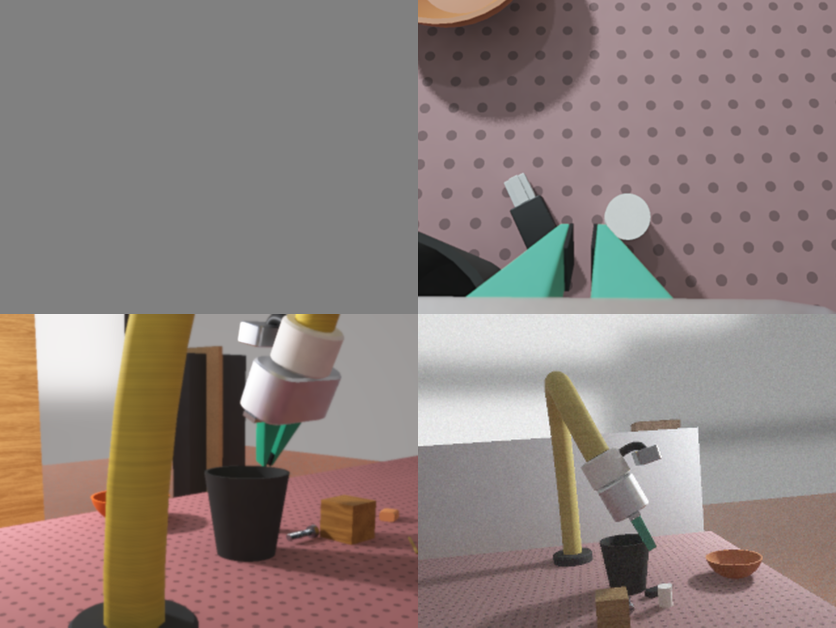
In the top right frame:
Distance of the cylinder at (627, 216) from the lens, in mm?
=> Roughly 190mm from the viewpoint.
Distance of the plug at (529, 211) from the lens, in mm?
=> Roughly 205mm from the viewpoint.
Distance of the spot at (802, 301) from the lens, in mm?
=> Roughly 218mm from the viewpoint.
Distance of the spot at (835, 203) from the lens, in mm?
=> Roughly 230mm from the viewpoint.
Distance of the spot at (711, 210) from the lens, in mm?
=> Roughly 224mm from the viewpoint.
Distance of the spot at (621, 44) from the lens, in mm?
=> Roughly 241mm from the viewpoint.
